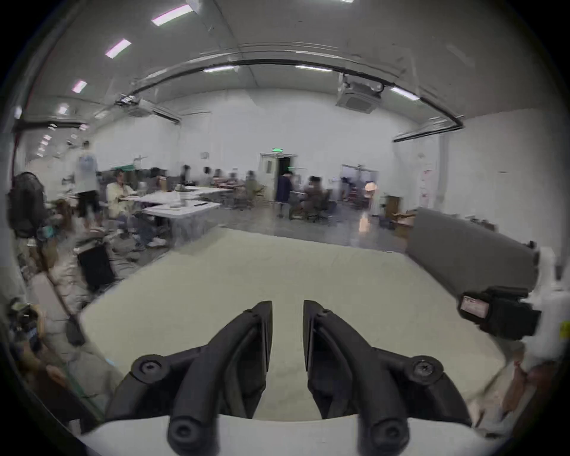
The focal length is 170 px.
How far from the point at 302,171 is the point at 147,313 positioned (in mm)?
7019

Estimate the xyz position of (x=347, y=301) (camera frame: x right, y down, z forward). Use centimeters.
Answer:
(30.8, 35.9, 75.3)

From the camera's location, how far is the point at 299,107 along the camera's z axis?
19.762 feet

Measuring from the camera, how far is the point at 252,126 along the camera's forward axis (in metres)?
6.402

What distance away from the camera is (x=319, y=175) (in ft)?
22.292

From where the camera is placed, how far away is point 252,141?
659.2 centimetres

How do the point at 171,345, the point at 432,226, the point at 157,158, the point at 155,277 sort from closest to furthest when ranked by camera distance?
1. the point at 171,345
2. the point at 155,277
3. the point at 432,226
4. the point at 157,158

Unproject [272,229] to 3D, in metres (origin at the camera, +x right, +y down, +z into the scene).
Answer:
(-0.265, 0.027, 3.535)

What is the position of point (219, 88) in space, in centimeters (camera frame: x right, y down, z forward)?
(-309.1, -657.1, 572.2)

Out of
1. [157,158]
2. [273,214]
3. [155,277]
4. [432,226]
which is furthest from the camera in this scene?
[157,158]

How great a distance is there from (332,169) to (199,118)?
674.7 cm

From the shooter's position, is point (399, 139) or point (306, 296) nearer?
point (306, 296)

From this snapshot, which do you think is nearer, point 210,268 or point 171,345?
point 171,345

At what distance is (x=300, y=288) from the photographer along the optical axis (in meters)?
0.841

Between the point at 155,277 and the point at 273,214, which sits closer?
the point at 155,277

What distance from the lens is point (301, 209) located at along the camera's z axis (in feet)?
15.475

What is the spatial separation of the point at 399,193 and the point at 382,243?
475.0cm

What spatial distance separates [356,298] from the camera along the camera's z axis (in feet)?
2.541

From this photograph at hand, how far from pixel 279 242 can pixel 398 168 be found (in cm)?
769.0

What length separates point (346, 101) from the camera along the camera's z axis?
324.2 cm

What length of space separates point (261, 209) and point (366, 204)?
4697mm

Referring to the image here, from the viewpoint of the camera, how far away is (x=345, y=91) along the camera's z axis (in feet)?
9.325

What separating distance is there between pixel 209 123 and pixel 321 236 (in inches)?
285.34
